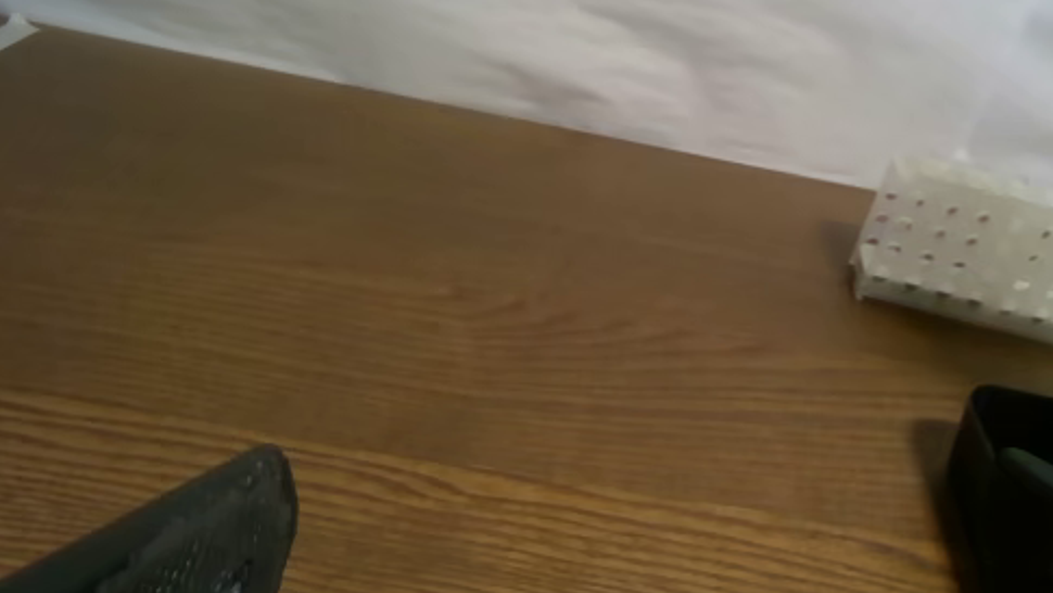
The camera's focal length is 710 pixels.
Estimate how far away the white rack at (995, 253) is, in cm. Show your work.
Real span ≈ 10.3 cm
Edges: (985, 326), (1021, 180)
Span in pixels = √((1021 − 985)² + (326 − 180)²) = 150 px
Distance = focal length × real span / span in pixels = 710 × 10.3 / 150 = 48.8 cm
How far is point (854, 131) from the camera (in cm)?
62.5
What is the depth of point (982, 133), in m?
0.619
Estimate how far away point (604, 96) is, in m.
0.621
